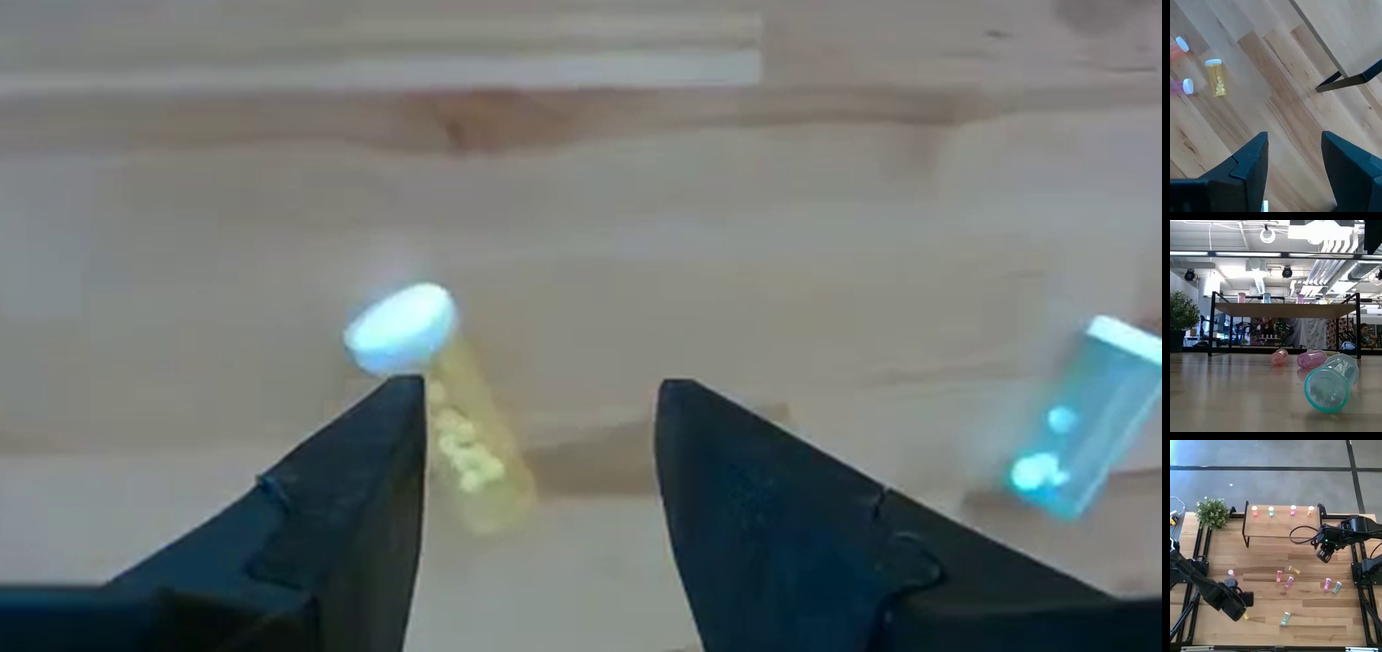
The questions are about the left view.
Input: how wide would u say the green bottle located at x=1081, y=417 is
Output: Approx. 3.2 centimeters
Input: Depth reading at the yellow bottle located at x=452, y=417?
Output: Approx. 24.4 centimeters
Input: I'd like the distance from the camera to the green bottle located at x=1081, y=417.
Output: Approx. 27.8 centimeters
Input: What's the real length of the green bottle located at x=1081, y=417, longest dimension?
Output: Approx. 6.7 centimeters
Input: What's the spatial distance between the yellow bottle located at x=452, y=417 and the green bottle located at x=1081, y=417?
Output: Approx. 20.7 centimeters
